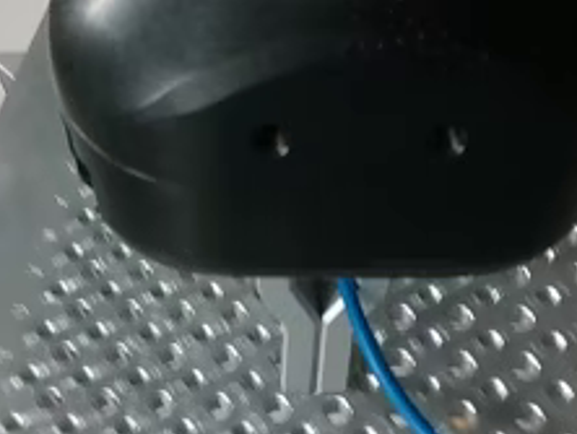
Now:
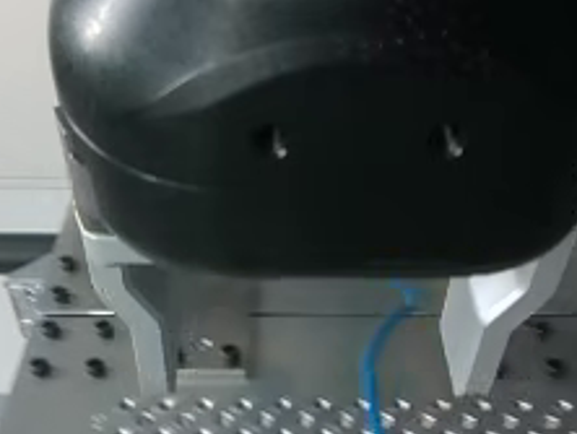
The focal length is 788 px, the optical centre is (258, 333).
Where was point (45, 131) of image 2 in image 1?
out of view
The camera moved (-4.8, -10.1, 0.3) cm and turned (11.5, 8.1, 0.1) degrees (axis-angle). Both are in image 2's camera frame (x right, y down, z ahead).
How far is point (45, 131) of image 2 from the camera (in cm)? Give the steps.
Same point in image 1: out of view, so can't triangulate
Depth ≈ 170.6 cm
